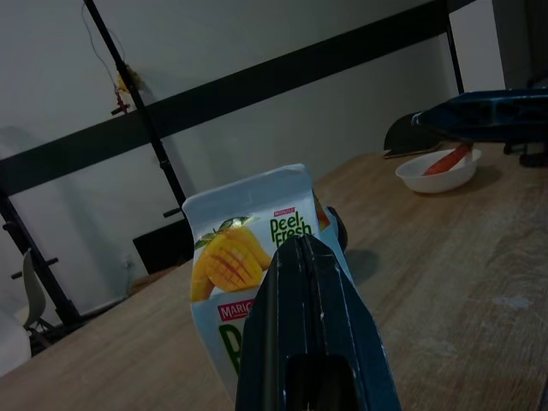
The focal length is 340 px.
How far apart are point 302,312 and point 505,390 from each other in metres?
0.240

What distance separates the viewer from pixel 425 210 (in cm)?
55.5

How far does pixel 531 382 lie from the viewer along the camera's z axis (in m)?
0.228

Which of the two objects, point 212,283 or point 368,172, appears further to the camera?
point 368,172

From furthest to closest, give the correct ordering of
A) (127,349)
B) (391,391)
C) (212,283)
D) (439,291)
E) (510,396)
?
(127,349) > (439,291) > (510,396) > (212,283) > (391,391)

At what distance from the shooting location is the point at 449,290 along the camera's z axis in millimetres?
346

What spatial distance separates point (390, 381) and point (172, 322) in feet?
1.626

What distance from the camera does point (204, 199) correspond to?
0.537ft

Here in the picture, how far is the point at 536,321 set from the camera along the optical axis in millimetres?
272

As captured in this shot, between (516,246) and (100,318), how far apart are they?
65.6cm

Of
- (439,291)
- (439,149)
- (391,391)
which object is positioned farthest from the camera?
(439,149)

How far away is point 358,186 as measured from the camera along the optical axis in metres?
0.824

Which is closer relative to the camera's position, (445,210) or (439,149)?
(445,210)

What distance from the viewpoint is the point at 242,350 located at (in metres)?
0.070

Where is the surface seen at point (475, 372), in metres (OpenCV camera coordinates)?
(0.149, 0.121, 0.250)

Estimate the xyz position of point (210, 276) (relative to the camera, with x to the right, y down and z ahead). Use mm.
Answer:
(-26, 27, 137)

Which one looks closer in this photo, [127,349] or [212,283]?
[212,283]

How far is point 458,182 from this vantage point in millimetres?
584

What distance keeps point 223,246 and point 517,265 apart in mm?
345

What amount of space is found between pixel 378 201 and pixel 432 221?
16.7 centimetres

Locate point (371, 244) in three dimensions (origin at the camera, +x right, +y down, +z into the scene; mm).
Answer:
(143, 52, 505)

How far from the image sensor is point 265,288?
0.267 feet
